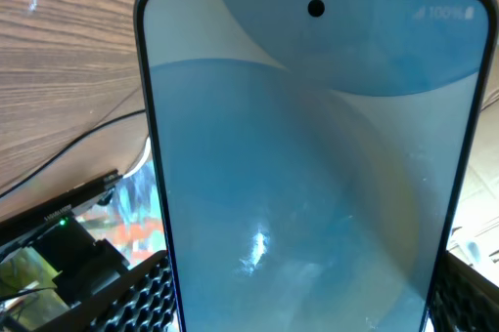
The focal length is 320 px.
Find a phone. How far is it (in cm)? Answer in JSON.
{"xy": [314, 78], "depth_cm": 7.2}
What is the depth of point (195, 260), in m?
0.090
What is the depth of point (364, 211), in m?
0.083
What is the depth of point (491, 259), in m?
0.950
